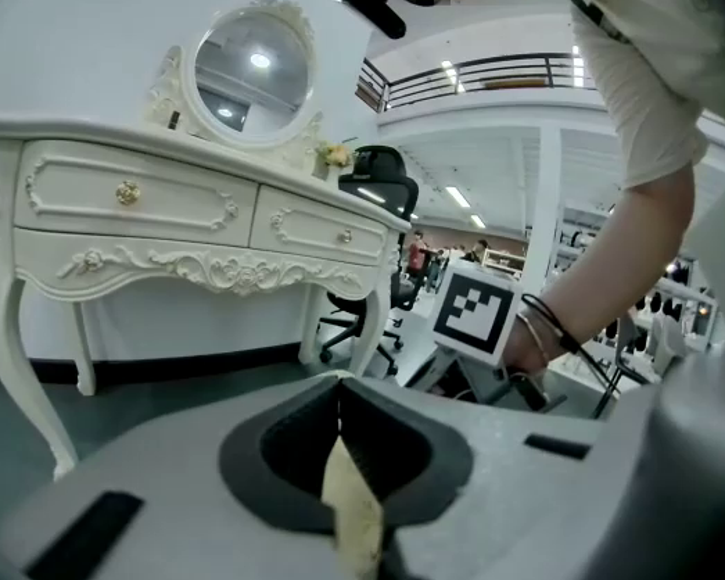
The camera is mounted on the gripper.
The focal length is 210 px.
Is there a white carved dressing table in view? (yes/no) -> Yes.
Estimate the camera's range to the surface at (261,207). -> 0.333m.
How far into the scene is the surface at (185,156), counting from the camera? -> 0.200m.
